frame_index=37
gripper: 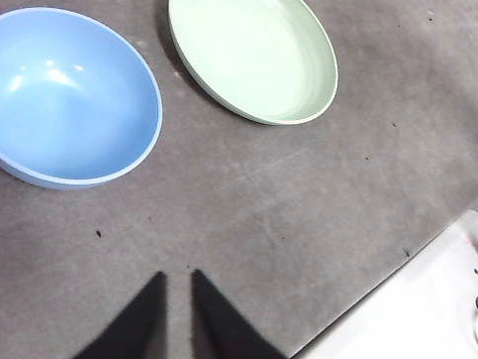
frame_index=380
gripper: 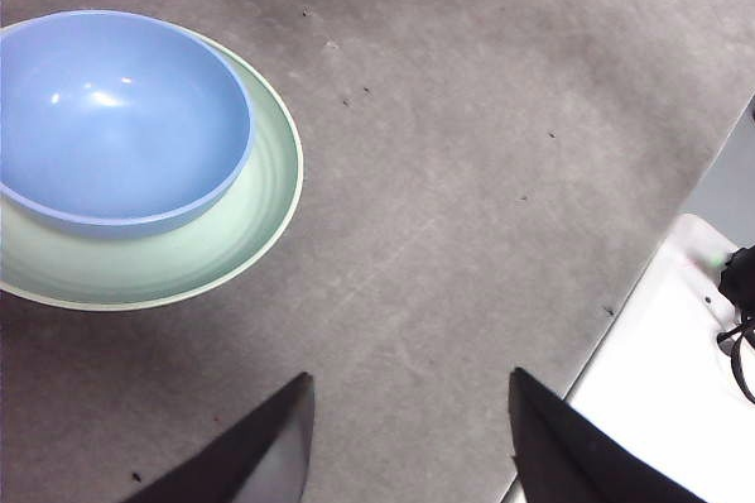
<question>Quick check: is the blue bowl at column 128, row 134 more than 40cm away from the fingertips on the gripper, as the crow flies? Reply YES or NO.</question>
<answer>NO</answer>
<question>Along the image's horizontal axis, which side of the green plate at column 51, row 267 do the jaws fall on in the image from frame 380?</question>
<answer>right</answer>
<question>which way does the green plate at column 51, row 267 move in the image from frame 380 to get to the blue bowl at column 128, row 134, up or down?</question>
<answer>up</answer>
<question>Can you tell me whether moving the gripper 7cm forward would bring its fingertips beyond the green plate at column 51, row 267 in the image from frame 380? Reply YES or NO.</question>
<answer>NO</answer>
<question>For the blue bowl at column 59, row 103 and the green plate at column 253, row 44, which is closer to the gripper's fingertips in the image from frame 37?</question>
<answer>the blue bowl</answer>
